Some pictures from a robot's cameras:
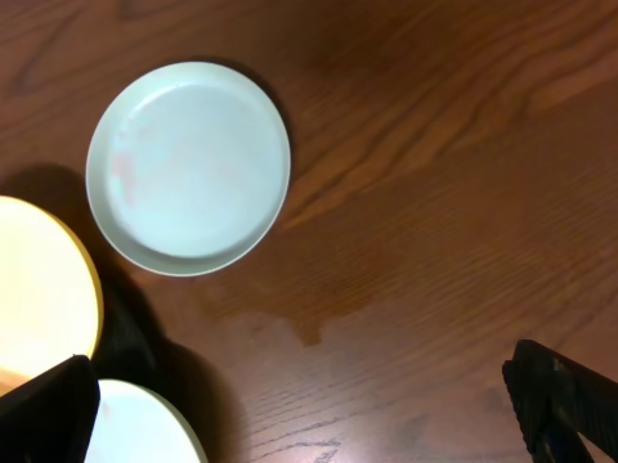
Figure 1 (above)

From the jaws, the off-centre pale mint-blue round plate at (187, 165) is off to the left as seen in the photo.
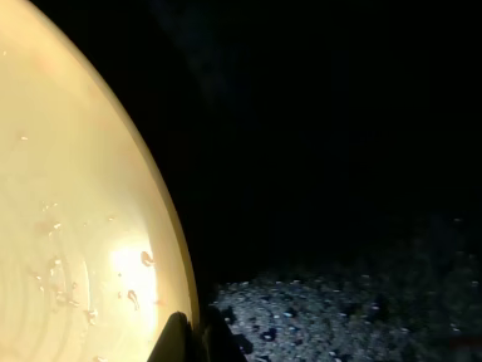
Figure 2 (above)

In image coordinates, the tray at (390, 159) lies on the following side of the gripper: right.
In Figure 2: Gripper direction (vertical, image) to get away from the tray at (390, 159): down.
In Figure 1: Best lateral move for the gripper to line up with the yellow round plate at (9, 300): left.
